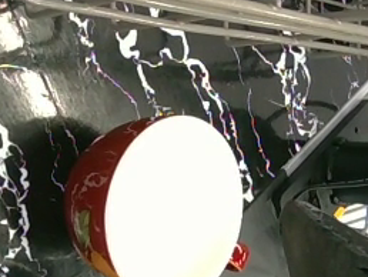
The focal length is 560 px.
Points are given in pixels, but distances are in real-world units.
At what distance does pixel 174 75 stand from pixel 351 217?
293 mm

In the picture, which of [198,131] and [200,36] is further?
[200,36]

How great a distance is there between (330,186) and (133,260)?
304 millimetres

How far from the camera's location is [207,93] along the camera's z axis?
460 millimetres

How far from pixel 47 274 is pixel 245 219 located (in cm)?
20.0

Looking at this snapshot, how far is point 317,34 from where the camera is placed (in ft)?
0.997

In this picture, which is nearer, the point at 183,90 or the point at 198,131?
the point at 198,131

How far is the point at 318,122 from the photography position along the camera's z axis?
0.577m

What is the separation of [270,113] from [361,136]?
0.480 ft

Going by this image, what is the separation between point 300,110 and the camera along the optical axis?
0.554m

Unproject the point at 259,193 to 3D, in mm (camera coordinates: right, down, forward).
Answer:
(67, 50, 511)

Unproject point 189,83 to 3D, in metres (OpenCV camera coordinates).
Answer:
(0.003, -0.044, 0.444)

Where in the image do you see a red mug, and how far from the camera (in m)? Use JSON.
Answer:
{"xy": [158, 204], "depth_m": 0.316}

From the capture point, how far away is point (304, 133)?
1.840 feet

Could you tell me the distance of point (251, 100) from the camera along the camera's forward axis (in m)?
0.501

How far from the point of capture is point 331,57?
0.591 m

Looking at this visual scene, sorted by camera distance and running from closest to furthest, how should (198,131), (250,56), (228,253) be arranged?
1. (198,131)
2. (228,253)
3. (250,56)

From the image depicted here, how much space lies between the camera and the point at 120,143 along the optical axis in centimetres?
30.8
